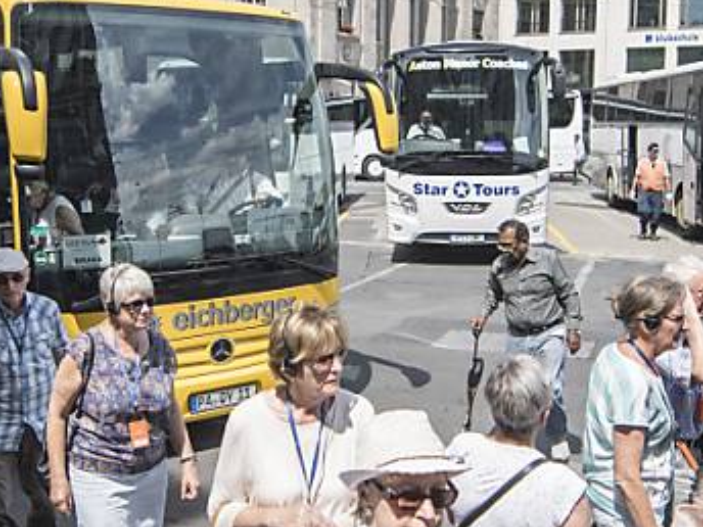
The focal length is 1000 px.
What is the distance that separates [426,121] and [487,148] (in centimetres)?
126

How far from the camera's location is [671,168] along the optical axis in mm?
22717

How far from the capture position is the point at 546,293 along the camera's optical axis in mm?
6143

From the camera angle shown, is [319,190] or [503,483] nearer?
[503,483]

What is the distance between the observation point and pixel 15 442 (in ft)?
16.8

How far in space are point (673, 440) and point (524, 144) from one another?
503 inches

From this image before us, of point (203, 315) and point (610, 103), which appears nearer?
point (203, 315)

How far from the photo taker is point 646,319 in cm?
399

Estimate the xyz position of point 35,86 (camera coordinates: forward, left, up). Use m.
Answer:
(6.18, 1.90, 1.08)

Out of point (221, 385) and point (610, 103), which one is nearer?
point (221, 385)

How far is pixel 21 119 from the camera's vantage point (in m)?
6.07

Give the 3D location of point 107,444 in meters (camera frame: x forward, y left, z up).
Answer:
(4.25, 1.00, -0.74)

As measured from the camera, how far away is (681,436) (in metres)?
4.54

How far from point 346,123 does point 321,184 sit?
25130mm

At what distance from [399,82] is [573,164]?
1987 centimetres

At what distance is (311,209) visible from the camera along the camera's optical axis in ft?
25.9

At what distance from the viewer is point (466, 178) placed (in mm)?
15857

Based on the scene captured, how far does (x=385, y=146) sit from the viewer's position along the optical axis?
31.7 feet

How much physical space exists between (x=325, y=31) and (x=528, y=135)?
2909 centimetres

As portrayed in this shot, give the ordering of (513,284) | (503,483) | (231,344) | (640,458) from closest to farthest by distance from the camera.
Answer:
(503,483) < (640,458) < (513,284) < (231,344)

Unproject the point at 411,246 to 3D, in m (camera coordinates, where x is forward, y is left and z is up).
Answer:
(18.41, -1.15, 0.34)

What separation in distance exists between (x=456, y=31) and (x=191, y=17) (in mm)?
50579

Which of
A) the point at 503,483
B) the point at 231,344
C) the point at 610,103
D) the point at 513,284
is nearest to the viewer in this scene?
the point at 503,483
